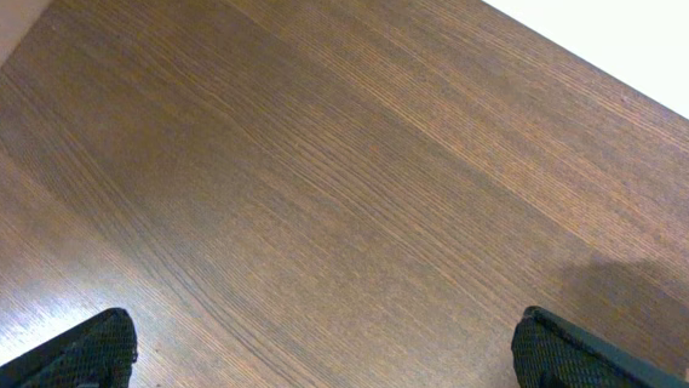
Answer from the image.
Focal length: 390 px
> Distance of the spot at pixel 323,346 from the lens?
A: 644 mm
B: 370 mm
B
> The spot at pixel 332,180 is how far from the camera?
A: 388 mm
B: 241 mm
A
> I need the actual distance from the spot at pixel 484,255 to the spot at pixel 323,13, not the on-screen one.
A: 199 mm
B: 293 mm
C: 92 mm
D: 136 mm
B
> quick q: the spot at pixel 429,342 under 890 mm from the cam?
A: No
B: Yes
B
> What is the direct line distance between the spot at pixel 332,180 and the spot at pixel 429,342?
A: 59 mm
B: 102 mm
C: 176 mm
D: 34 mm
C
